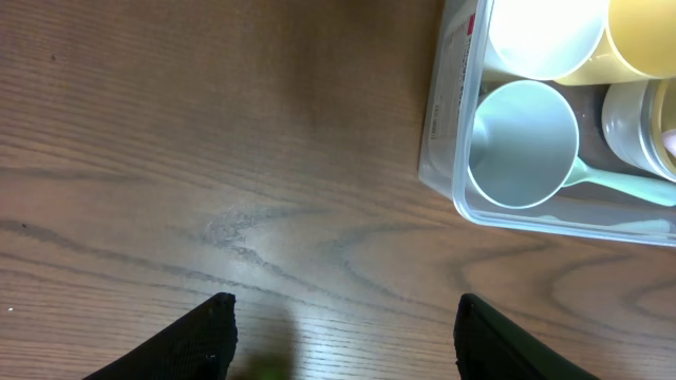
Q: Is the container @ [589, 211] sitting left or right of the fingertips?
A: right
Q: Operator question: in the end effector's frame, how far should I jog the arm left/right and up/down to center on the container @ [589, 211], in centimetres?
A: 22.9 centimetres right / 8.3 centimetres down
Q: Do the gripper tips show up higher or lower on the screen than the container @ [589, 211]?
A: lower
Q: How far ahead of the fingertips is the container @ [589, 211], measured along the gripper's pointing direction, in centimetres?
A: 20.2 centimetres
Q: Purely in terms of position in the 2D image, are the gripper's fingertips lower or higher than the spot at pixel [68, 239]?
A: lower
